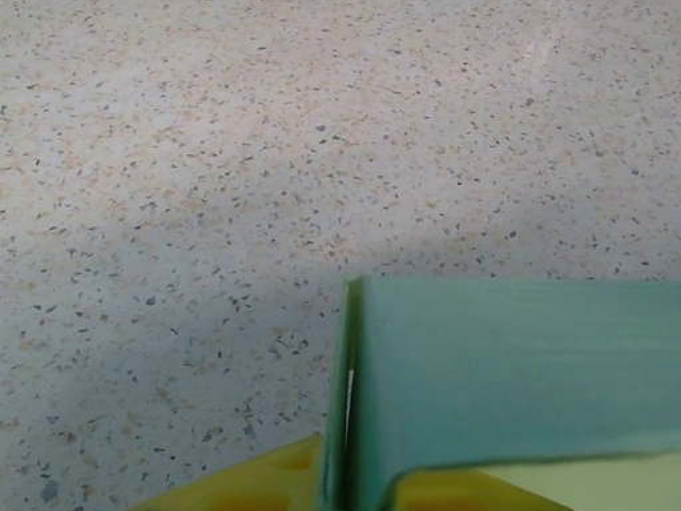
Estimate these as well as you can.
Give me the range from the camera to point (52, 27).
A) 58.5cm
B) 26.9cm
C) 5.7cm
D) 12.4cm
B)
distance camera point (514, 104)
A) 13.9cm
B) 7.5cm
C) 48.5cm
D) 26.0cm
D)
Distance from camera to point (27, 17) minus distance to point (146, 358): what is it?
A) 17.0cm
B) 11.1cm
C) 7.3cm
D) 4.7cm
B)
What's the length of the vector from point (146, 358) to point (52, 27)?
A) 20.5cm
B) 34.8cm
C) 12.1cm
A)
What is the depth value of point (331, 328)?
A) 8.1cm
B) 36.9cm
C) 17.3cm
C)
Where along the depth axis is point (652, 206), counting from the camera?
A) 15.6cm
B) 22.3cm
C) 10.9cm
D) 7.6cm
B)
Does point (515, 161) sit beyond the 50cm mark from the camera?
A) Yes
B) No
B)
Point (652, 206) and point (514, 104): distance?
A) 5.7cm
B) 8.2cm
B)
